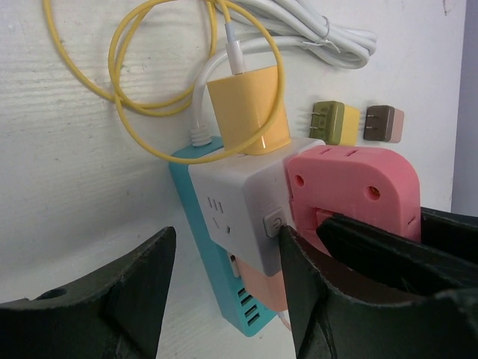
**Question:** Which of the teal power strip seen at column 241, row 310 or the yellow plug seen at column 243, row 96 could a straight wire from the camera reach using the shorter length?
**Answer:** the yellow plug

**Question:** Printing this photo line by line beginning at the top, would the yellow plug seen at column 243, row 96 start printing earlier than the teal power strip seen at column 241, row 310?
**Answer:** yes

